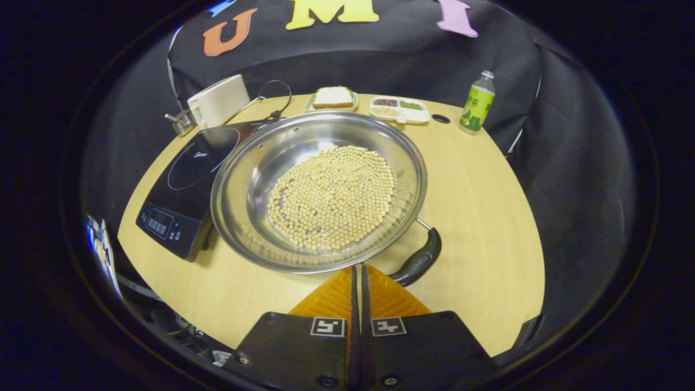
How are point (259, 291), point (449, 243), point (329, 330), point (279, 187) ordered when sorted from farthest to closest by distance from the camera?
1. point (279, 187)
2. point (449, 243)
3. point (259, 291)
4. point (329, 330)

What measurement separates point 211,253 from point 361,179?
0.266 meters

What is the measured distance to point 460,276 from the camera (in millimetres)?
184

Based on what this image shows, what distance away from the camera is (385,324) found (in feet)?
0.205

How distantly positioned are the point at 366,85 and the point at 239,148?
2.007ft

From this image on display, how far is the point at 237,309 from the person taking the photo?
167 millimetres

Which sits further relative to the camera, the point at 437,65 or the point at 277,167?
the point at 437,65

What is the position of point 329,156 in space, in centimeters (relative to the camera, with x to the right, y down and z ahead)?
(-2.7, -6.7, 27.2)

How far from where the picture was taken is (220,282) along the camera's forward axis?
19.0 centimetres

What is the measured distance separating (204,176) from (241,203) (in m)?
0.131

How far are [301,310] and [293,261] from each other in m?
0.086

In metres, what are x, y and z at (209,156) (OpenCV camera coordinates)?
(-0.282, -0.089, 0.290)

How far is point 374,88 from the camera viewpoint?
61.9 cm

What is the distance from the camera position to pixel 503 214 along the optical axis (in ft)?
0.764

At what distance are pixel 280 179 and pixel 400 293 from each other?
23.0 cm

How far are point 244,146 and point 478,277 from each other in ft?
1.279

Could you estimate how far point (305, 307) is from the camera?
86 millimetres

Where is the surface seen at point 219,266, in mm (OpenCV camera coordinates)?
(-191, 118, 206)

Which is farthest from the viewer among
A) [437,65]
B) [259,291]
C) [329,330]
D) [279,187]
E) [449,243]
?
[437,65]

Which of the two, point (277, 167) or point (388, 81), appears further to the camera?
point (388, 81)

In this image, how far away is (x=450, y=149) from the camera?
1.139 feet

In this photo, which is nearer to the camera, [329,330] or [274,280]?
[329,330]

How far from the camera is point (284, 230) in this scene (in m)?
0.217
